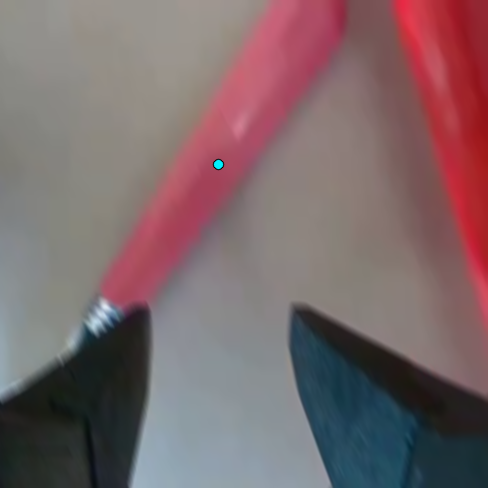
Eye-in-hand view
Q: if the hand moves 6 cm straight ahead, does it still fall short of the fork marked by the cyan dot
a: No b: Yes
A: a
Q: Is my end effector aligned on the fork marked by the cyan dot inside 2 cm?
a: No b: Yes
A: a
